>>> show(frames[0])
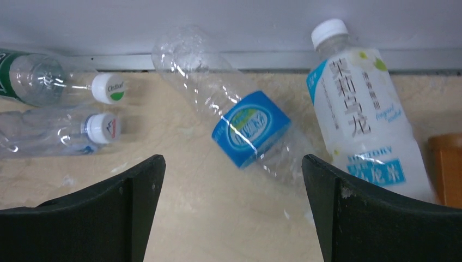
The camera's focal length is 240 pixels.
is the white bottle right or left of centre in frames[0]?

right

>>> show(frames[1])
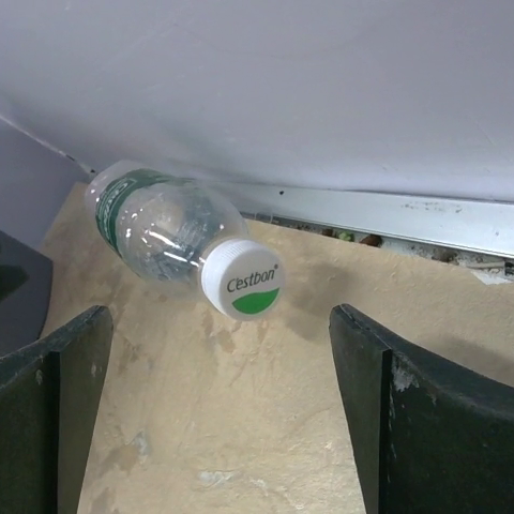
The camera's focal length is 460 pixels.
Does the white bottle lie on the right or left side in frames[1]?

left

